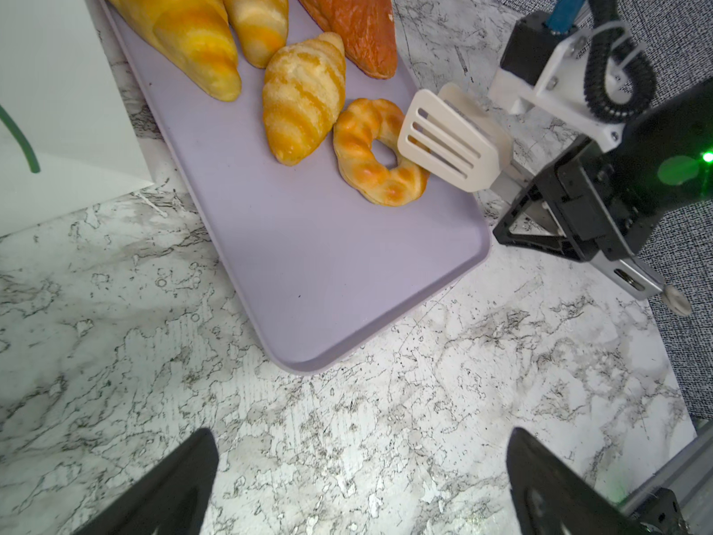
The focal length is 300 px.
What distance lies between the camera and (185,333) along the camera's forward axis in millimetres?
201

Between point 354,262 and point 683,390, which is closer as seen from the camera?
point 354,262

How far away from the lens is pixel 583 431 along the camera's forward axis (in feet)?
1.099

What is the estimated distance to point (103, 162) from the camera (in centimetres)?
17.5

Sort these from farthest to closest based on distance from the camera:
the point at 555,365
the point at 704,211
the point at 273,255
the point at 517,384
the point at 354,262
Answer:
the point at 704,211
the point at 555,365
the point at 517,384
the point at 354,262
the point at 273,255

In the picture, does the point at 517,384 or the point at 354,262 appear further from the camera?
the point at 517,384

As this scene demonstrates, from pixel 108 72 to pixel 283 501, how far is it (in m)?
0.244

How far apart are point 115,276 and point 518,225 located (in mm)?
304

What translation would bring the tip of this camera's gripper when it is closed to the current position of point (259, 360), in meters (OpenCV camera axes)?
(-0.070, 0.011, 0.123)

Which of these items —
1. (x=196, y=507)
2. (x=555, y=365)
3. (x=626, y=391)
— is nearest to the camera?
(x=196, y=507)

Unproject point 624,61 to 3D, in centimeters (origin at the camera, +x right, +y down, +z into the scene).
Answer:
(15.0, -10.8, 16.8)

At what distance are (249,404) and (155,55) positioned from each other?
26.2 centimetres

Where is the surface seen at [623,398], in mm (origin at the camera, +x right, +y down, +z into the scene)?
(346, 160, 381)

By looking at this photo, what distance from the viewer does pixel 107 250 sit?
0.642 feet

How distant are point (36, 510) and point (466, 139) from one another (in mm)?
345

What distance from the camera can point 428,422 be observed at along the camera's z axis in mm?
258

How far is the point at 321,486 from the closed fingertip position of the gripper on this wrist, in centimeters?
15.2

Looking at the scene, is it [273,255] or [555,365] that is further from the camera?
[555,365]

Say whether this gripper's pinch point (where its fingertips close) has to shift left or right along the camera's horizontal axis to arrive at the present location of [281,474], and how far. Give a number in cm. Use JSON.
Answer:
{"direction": "left", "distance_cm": 5.2}

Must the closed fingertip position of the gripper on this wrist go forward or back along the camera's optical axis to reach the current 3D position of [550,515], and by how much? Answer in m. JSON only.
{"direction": "back", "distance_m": 0.022}

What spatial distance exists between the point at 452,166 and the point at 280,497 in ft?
0.883

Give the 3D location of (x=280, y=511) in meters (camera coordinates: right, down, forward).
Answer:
(-0.051, 0.152, 0.196)

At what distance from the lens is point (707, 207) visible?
461 mm

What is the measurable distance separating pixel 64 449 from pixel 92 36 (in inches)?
7.54

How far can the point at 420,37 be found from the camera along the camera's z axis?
15.72 inches

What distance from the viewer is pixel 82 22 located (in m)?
0.114

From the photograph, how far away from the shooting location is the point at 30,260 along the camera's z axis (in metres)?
0.179
